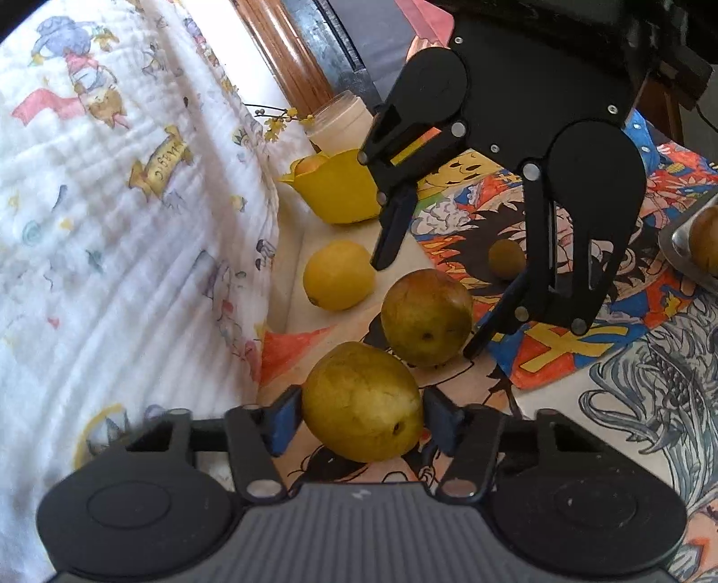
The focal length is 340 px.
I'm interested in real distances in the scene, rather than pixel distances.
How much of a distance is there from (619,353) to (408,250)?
21.7 cm

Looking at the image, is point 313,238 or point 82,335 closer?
point 82,335

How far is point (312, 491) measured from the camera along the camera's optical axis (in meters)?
0.057

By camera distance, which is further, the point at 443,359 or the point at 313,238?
the point at 313,238

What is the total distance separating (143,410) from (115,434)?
0.049ft

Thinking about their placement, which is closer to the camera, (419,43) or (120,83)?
(120,83)

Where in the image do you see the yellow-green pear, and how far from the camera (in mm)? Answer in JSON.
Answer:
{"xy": [361, 402], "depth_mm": 125}

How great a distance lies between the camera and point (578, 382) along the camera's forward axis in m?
0.131

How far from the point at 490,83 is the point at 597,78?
4.7 cm

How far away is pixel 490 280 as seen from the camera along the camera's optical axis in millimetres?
224

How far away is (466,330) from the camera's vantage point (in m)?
0.165

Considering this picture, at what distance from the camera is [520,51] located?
0.296 ft

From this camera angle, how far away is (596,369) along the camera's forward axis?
0.428 feet

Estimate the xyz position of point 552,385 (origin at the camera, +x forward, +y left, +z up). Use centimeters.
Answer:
(13.6, -9.0, -3.6)

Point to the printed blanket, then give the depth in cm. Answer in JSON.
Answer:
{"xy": [126, 215], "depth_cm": 10.1}

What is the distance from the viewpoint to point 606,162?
87mm

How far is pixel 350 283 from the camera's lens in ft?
0.842

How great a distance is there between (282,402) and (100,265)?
0.084 meters

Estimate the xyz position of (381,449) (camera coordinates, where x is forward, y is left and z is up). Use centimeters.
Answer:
(12.7, -0.8, -5.6)
